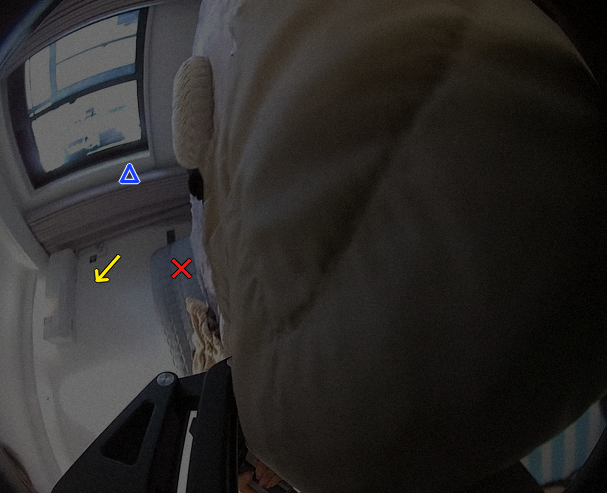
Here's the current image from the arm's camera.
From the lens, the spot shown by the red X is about 1.6 m away.
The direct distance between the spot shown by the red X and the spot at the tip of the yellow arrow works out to 1.0 m.
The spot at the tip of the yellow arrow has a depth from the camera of 1.5 m.
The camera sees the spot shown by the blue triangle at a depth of 1.5 m.
